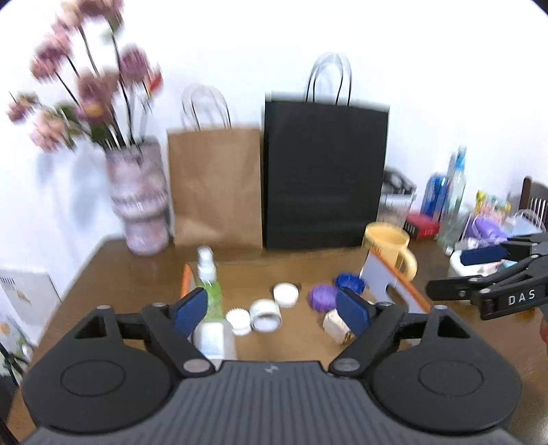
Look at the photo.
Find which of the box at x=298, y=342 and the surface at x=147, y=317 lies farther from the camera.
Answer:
the box at x=298, y=342
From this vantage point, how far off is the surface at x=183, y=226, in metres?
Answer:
0.570 metres
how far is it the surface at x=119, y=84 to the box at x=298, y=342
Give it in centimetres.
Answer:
50.2 centimetres
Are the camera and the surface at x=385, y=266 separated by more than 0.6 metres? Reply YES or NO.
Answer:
NO
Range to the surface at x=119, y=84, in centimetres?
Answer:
32.0 centimetres
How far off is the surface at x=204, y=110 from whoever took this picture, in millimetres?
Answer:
517 millimetres
